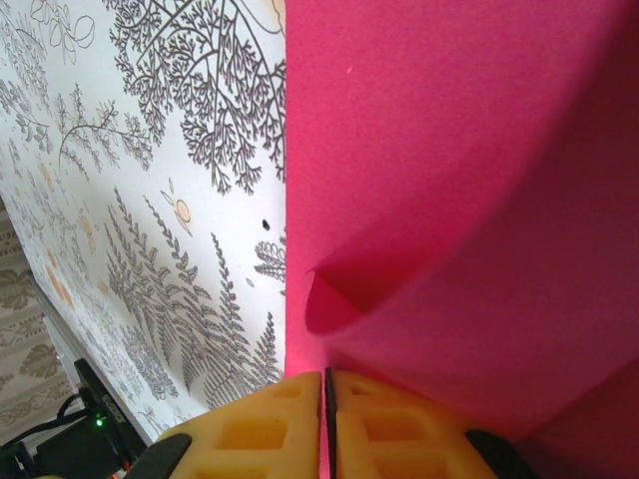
Input: Quick sanity check: is the paper at pixel (449, 180) closer than 10 cm to the end effector tips?
[A] No
[B] Yes
Output: [B]
